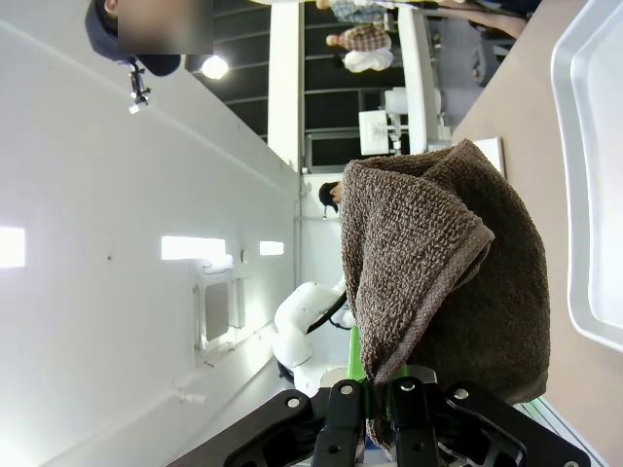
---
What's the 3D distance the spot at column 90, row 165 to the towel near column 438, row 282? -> Best guess: 2.14 meters.
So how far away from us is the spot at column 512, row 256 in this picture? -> Estimated at 0.13 meters.
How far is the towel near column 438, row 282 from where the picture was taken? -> Around 0.11 meters.
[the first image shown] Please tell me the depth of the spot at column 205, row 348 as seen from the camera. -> Approximately 2.95 meters.
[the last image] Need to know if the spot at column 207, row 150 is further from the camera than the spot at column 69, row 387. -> Yes.
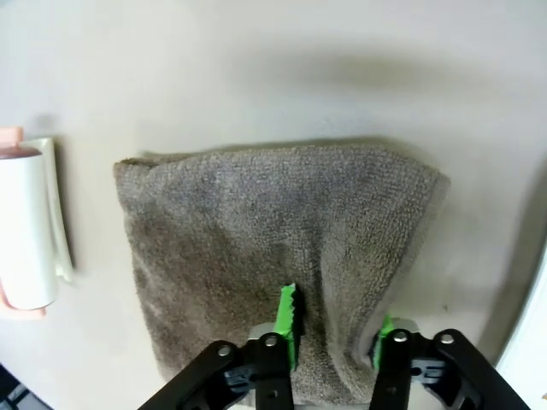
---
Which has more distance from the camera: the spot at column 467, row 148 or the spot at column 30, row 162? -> That's the spot at column 30, row 162.
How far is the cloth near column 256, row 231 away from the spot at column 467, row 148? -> roughly 0.10 meters
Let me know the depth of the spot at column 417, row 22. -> Looks like 0.10 meters.
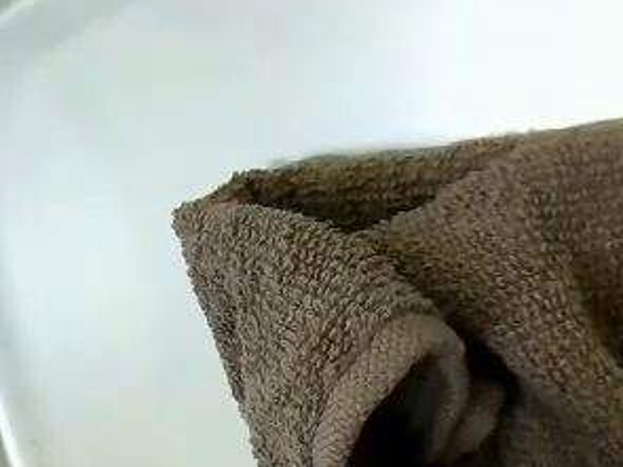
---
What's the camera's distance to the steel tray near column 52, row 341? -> Close to 0.21 meters.
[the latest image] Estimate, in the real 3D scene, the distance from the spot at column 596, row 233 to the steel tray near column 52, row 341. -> Approximately 0.16 meters.
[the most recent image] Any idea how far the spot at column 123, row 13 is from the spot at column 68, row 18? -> Straight line: 0.02 meters.
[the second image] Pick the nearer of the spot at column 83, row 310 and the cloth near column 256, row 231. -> The cloth near column 256, row 231 is closer to the camera.
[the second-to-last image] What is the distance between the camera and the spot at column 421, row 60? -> The camera is 0.11 meters from the spot at column 421, row 60.
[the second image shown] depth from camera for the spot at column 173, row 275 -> About 0.16 meters.
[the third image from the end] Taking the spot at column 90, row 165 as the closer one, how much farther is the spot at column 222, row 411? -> Around 1.41 meters, I think.
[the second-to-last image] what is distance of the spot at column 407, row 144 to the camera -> The camera is 0.12 meters from the spot at column 407, row 144.
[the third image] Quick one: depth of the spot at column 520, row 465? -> Somewhere near 0.11 meters.
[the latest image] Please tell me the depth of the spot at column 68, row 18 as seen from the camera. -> About 0.18 meters from the camera.
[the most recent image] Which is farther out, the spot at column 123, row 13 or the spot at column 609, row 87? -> the spot at column 123, row 13
